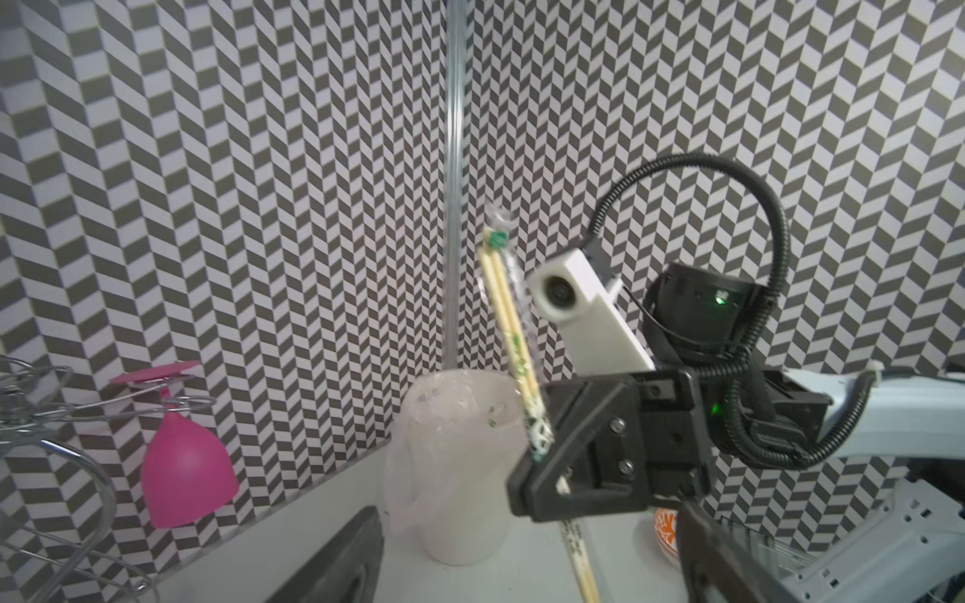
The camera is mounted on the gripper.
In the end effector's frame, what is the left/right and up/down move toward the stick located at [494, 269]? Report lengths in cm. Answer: 0.7 to the left; 4.3 up
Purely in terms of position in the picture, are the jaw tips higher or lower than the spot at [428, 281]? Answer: lower
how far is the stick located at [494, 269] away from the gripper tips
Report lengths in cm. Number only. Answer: 8.6
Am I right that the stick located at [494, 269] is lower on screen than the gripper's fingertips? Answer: no
